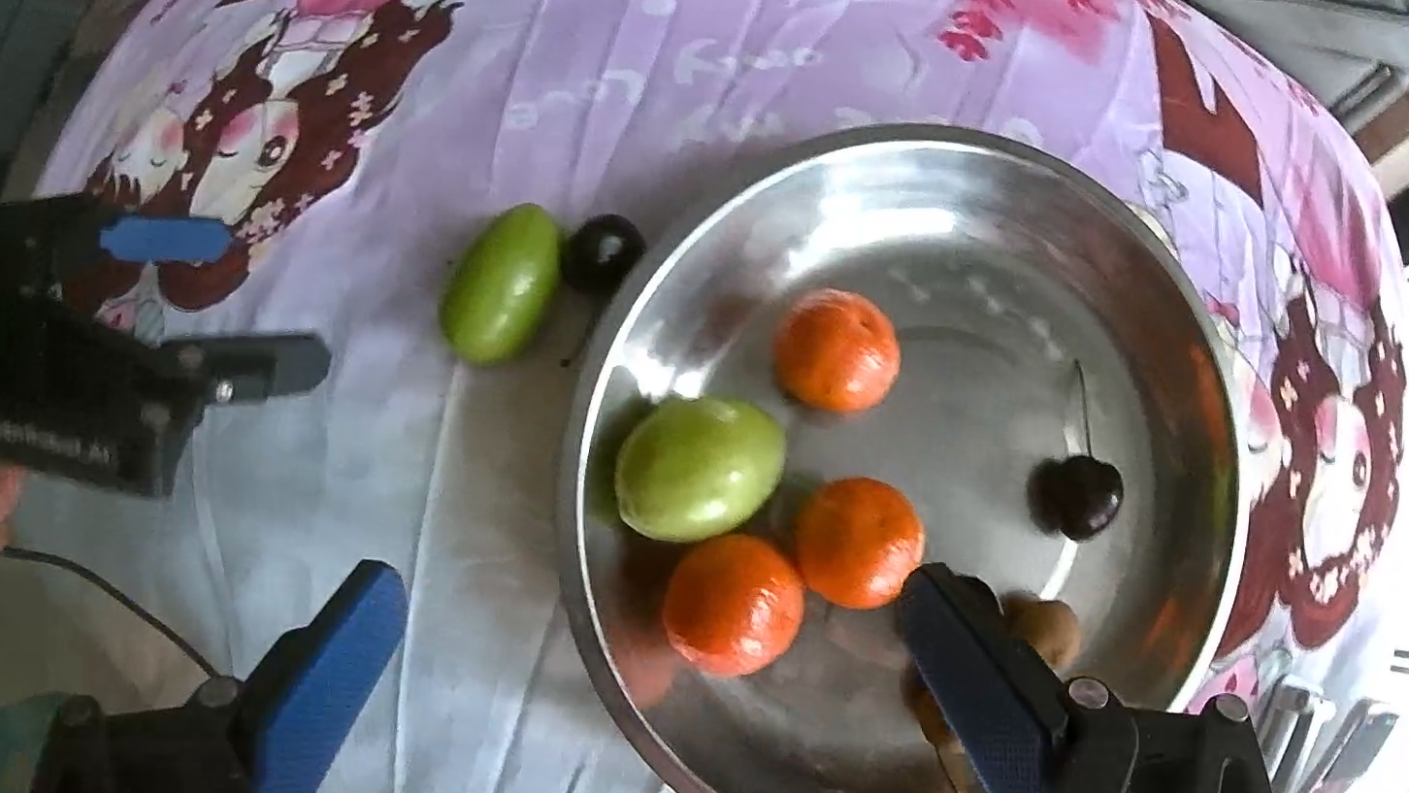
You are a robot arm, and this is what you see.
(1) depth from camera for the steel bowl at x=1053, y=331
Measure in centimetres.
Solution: 17.6 cm.
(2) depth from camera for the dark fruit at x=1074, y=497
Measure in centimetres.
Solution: 15.2 cm.
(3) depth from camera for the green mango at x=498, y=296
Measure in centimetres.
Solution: 18.1 cm.
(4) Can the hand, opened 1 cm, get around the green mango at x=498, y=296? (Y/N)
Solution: N.
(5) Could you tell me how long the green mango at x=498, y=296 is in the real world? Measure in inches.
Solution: 2.2 in.
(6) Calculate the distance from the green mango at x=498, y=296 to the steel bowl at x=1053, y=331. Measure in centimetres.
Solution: 19.1 cm.
